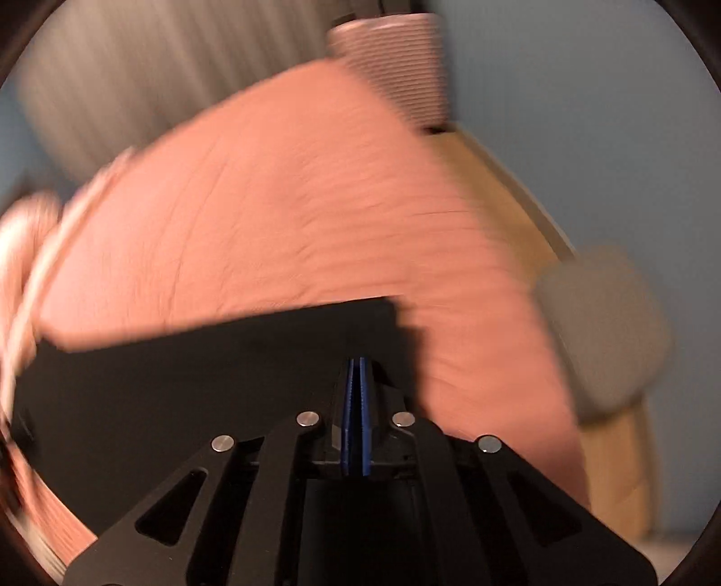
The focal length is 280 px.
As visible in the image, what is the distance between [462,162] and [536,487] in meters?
1.322

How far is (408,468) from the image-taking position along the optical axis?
2.58 inches

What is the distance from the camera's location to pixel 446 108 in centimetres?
108.7

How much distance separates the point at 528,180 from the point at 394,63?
0.774m

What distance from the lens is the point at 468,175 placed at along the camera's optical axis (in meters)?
1.057

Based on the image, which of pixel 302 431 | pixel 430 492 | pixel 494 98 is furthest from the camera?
pixel 494 98

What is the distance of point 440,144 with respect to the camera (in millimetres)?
1238

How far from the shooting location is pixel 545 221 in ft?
2.377

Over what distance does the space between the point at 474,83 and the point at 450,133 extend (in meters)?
0.482

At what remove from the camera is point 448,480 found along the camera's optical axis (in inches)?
2.10

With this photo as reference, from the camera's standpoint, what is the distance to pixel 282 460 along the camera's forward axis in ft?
0.201

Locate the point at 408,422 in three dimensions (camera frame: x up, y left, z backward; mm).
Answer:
(-39, -15, -77)

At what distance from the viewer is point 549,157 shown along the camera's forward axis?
57.0 centimetres

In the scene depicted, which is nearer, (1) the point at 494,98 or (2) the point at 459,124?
(1) the point at 494,98

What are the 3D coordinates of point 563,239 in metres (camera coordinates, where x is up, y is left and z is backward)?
(0.164, -0.627, -0.659)

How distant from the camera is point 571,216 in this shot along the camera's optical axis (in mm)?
587

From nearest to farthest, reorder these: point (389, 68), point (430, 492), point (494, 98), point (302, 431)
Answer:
point (430, 492) → point (302, 431) → point (494, 98) → point (389, 68)

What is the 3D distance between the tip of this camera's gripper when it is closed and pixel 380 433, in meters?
0.055

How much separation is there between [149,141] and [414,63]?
1.567 m

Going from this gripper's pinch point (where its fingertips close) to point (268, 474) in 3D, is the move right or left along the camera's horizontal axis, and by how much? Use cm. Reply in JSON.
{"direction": "left", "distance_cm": 2.3}

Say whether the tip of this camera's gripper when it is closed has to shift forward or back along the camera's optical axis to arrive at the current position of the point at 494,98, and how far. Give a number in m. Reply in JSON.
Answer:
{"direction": "forward", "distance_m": 0.551}

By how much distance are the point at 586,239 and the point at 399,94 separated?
40.04 inches

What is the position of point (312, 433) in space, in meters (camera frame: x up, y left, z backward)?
(-0.042, 0.013, -0.074)

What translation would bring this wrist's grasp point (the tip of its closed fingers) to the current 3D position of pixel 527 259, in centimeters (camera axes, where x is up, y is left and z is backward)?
(14.4, -54.3, -63.4)

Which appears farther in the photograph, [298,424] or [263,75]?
[263,75]

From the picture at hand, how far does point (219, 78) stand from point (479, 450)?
1705 millimetres

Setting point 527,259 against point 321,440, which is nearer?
point 321,440
